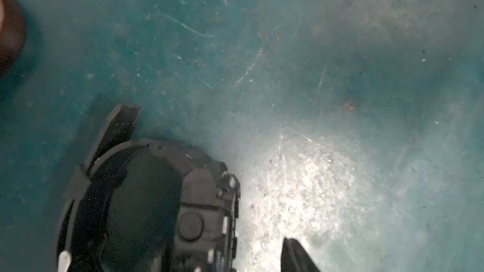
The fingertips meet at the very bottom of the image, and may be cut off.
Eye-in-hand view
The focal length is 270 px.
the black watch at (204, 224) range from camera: 7.6 centimetres
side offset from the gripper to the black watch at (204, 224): left: 0.6 centimetres
